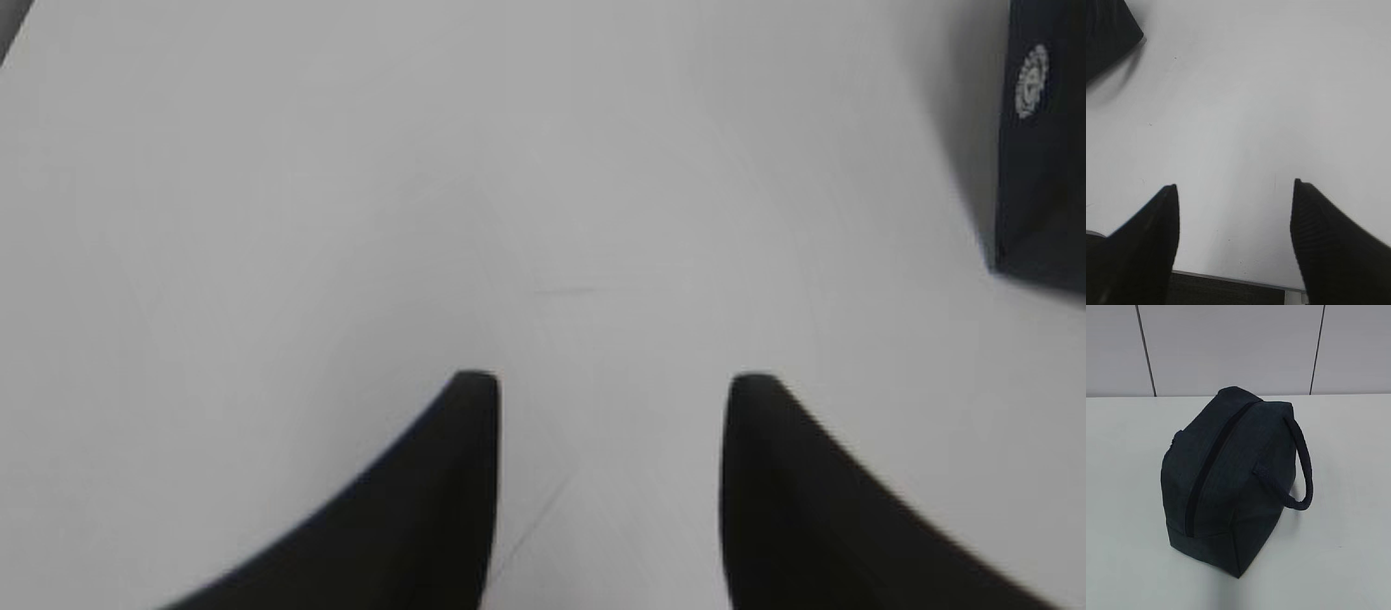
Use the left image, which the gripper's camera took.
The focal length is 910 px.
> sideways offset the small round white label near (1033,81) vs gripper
About 19.6cm to the right.
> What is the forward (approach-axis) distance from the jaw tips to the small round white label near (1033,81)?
I'd say 30.7cm.
